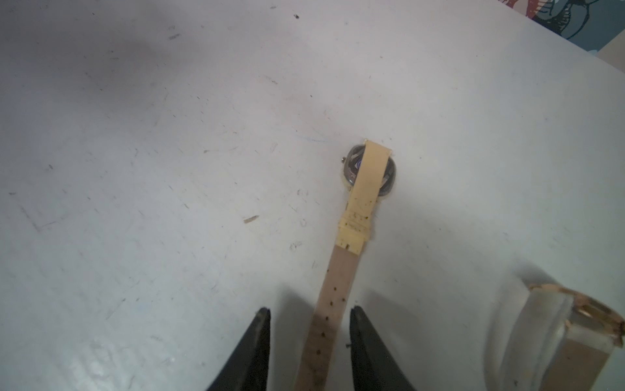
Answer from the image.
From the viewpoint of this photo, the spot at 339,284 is 12 centimetres away.
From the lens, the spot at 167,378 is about 9 centimetres away.
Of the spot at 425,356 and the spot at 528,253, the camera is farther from the spot at 528,253.
